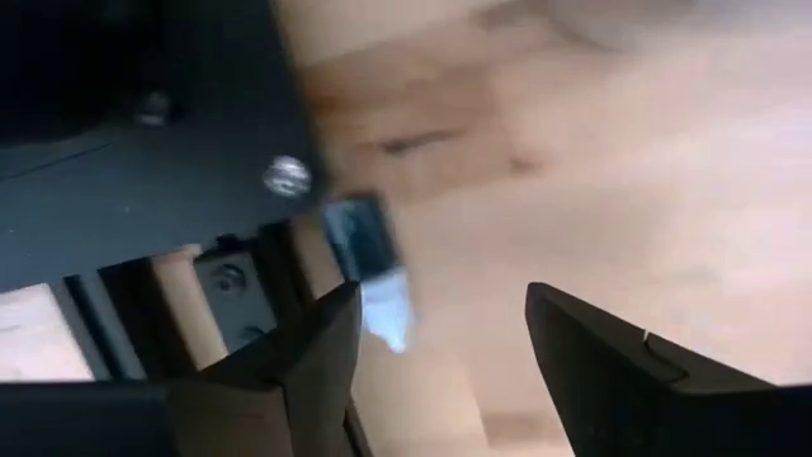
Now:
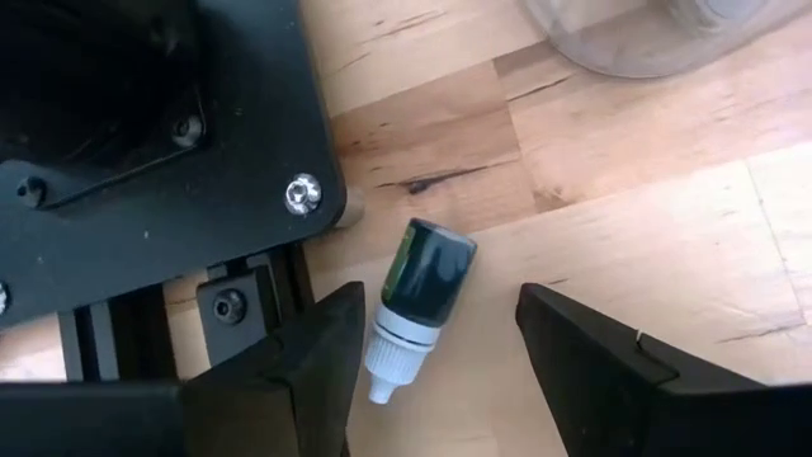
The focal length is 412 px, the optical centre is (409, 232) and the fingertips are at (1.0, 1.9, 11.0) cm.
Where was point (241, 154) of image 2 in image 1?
[220, 131]
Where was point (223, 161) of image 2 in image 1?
[197, 136]
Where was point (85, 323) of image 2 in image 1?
[80, 291]
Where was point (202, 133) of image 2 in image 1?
[169, 109]
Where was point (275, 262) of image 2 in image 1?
[264, 233]
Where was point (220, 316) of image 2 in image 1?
[222, 291]
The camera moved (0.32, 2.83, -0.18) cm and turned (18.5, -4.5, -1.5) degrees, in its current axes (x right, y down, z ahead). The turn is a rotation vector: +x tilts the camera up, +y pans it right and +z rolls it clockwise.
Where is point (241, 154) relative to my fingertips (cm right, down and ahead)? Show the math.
In image 1: (220, 131)
Lens distortion: small
Without the rotation = (220, 131) rotated by (-18.5, 4.5, 1.5) degrees = (263, 263)
Shift in y = 263 - 154 = 109 px
Pixels from centre = 263 - 232 = 31 px
Depth = (focal length * move down - pixels from centre * move ahead) / shift = (412 * 2.83 - 31 * (-0.18)) / 109 = (1165.96 - (-5.58)) / 109 = 1171.54 / 109 = 10.7 cm
Right of the camera = (x - centre x) * depth / focal length = (241 - 409) * 10.7 / 412 = -4.4 cm
Down from the camera = (y - centre y) * depth / focal length = (154 - 232) * 10.7 / 412 = -2.0 cm
Offset = (right, down, depth) - fingertips = (-4.4, -2.0, 10.7) - (1.0, 1.9, 11.0) = (-5.4, -3.9, -0.3) cm
Between the fingers? no
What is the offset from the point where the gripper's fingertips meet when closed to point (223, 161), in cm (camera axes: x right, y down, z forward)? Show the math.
In image 1: (197, 136)
Lens distortion: small
Without the rotation = (197, 136) rotated by (-18.5, 4.5, 1.5) degrees = (242, 267)
Shift in y = 267 - 161 = 106 px
Pixels from centre = 267 - 232 = 35 px
Depth = (focal length * move down - pixels from centre * move ahead) / shift = (412 * 2.83 - 35 * (-0.18)) / 106 = (1165.96 - (-6.3)) / 106 = 1172.26 / 106 = 11.1 cm
Right of the camera = (x - centre x) * depth / focal length = (223 - 409) * 11.1 / 412 = -5.0 cm
Down from the camera = (y - centre y) * depth / focal length = (161 - 232) * 11.1 / 412 = -1.9 cm
Offset = (right, down, depth) - fingertips = (-5.0, -1.9, 11.1) - (1.0, 1.9, 11.0) = (-6.0, -3.8, 0.1) cm
Between the fingers? no
